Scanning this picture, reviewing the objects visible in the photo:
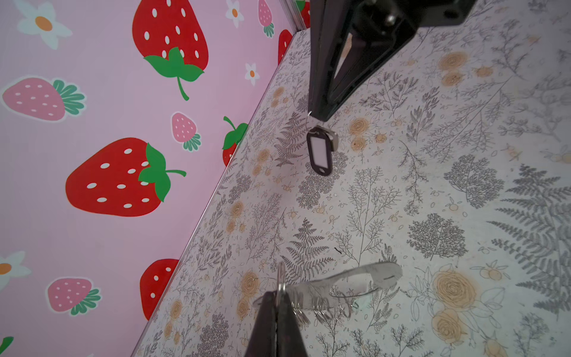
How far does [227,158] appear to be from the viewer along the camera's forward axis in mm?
631

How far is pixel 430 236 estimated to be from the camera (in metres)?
0.27

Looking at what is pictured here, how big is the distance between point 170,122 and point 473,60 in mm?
619

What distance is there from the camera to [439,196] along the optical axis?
0.29 metres

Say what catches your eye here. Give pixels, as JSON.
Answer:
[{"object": "keys", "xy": [321, 150]}]

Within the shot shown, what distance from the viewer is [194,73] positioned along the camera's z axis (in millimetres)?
517

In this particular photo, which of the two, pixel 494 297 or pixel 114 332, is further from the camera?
pixel 114 332

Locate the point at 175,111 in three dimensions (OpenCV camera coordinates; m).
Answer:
(-0.254, -0.179, 0.502)

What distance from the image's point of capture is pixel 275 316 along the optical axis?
7.6 centimetres

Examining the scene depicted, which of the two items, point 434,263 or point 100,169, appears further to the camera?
point 100,169

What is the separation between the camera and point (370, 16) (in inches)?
4.81

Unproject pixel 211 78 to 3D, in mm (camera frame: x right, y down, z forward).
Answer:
(-181, -281, 552)

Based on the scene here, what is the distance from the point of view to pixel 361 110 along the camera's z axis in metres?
0.42

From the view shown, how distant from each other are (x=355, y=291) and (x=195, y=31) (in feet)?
2.10

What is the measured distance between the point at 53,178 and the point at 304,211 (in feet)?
1.55

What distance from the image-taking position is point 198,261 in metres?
0.50

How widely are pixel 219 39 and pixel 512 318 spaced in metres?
0.74

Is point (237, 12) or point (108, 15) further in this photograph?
point (237, 12)
